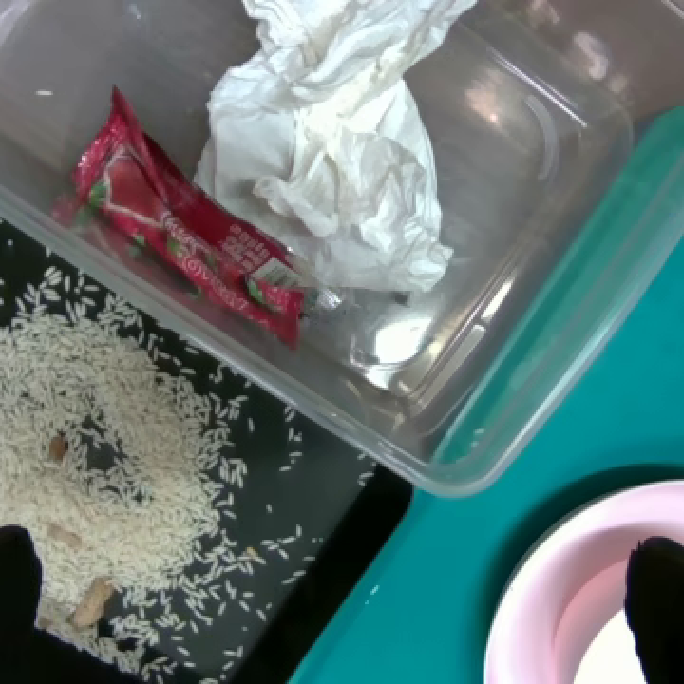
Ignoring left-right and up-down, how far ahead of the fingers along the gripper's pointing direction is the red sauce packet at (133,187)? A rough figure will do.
roughly 19 centimetres
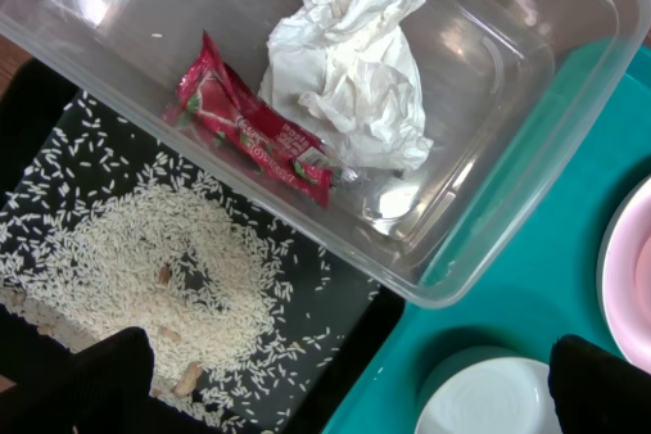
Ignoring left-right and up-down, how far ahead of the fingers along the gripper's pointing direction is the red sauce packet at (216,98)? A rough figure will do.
roughly 19 centimetres
